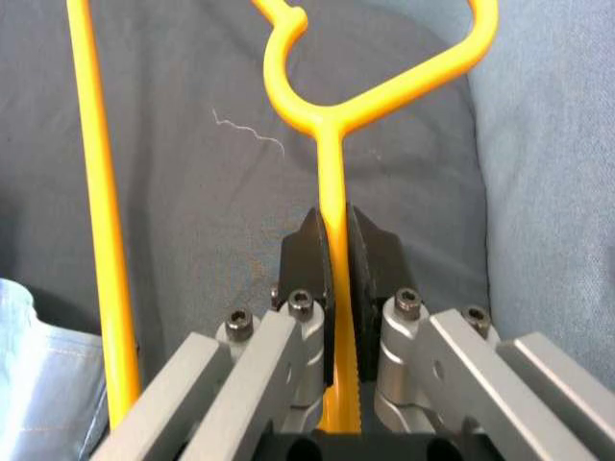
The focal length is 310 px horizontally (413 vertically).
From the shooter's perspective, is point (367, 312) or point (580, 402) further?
point (367, 312)

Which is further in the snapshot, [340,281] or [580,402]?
[340,281]

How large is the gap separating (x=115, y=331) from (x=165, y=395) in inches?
2.89

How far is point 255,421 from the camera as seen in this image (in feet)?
0.201

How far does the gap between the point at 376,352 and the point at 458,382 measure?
0.107 feet

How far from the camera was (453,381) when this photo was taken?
0.074 meters

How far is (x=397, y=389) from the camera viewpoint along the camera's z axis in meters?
0.095

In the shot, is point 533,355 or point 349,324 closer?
point 533,355

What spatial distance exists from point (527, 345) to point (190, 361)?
0.081 m

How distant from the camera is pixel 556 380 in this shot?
6.7 centimetres

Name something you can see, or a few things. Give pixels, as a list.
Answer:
- hanger (332,173)

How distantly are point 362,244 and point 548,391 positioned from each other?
0.063 metres

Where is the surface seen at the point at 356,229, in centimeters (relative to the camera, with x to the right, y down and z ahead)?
(2.1, -0.1, 12.5)

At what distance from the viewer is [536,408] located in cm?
6.0

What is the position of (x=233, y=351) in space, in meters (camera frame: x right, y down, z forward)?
(-0.019, 0.024, 0.085)

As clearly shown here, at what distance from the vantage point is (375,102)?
0.139m

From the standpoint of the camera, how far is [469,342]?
0.074 meters

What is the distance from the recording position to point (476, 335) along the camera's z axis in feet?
0.247
